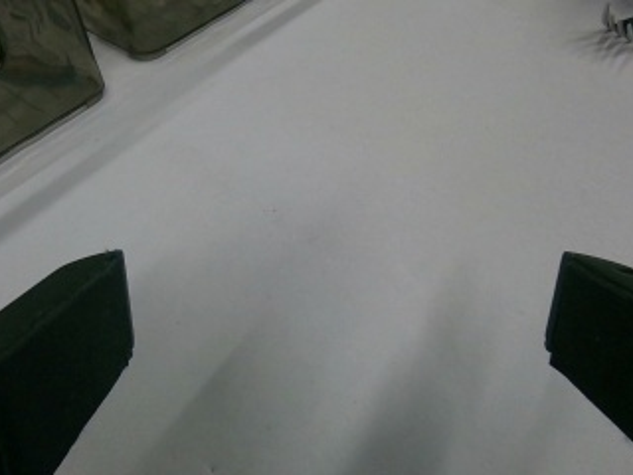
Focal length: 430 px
Seen from the camera, point 378,105 lies at a depth of 19.9 cm.
The estimated depth of point 190,167 from the camera is 16.8 cm.
The Euclidean distance from point 378,105 to point 48,127 measures 14.2 cm.
